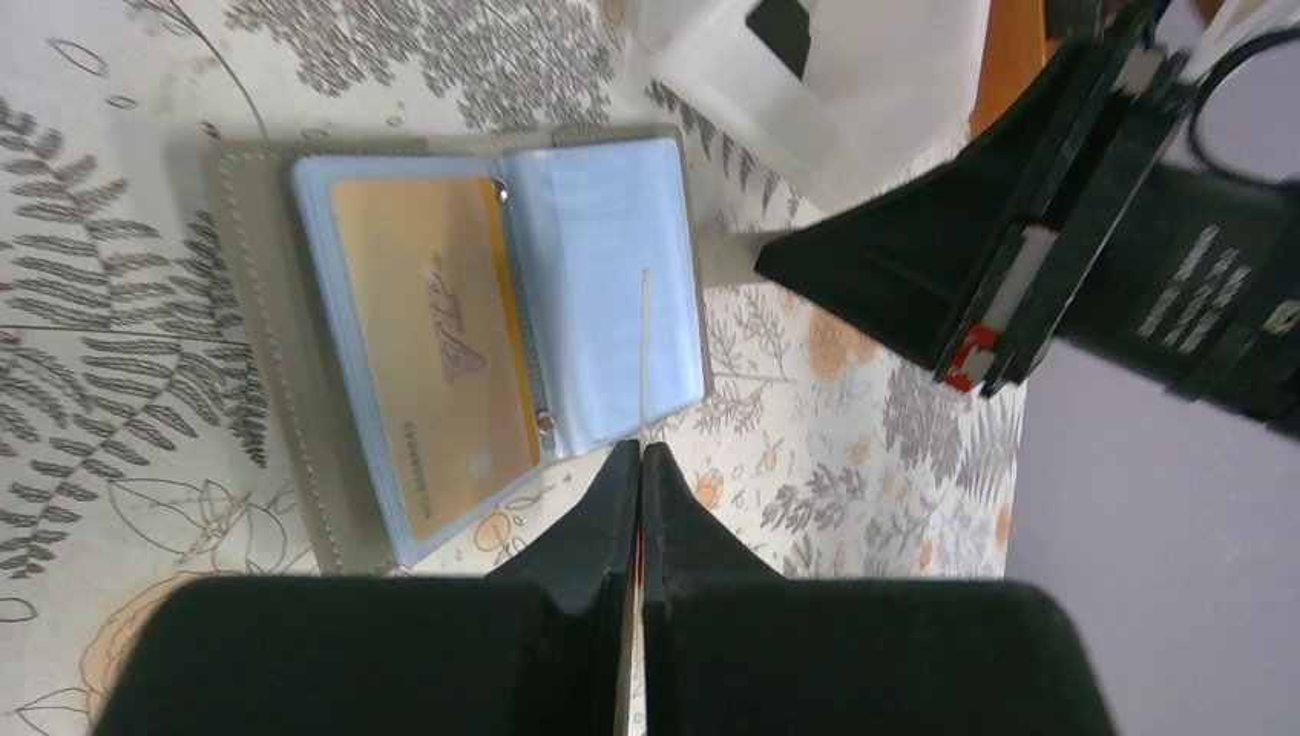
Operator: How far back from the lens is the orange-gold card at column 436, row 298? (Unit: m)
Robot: 0.164
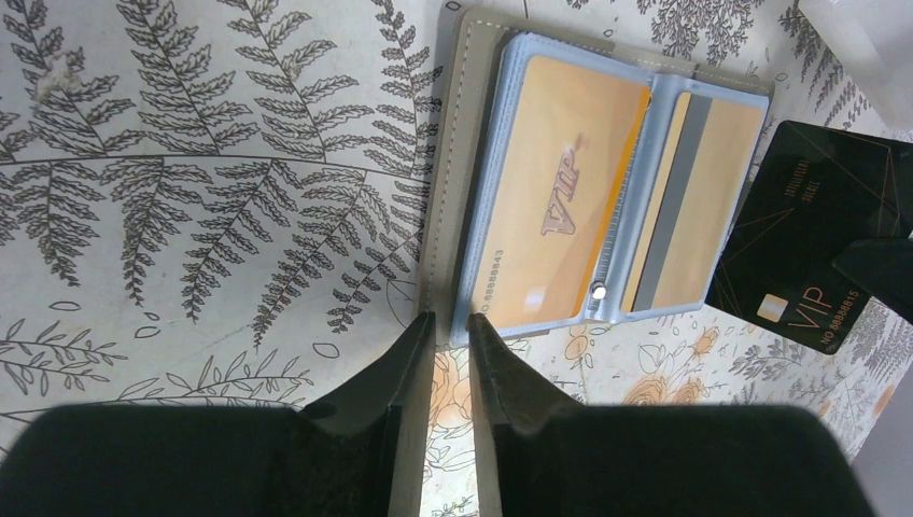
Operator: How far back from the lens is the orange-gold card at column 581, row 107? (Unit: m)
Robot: 0.137
